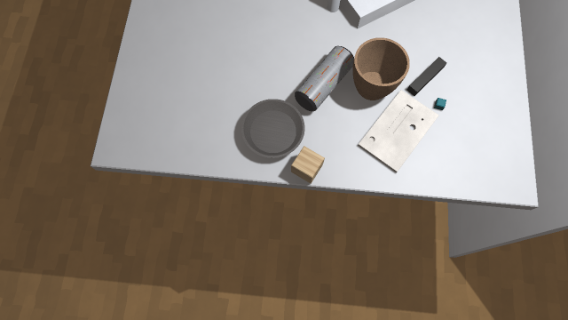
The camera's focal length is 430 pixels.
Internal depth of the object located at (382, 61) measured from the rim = 8.7 cm
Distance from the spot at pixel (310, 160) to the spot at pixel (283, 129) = 9.7 cm
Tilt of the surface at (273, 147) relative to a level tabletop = 0°
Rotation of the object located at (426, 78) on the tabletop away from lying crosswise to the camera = 44°
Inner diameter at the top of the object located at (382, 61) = 9.0 cm
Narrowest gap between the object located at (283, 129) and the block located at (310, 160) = 1.1 cm
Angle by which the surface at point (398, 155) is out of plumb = 90°
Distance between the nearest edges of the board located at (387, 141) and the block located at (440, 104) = 1.0 cm
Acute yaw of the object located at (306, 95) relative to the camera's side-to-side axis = 52°
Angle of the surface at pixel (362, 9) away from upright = 89°
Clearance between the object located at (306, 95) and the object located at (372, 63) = 0.9 cm
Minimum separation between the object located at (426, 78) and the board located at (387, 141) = 0.9 cm
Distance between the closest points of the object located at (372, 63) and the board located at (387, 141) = 1.5 cm
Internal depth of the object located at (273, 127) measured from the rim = 1.8 cm
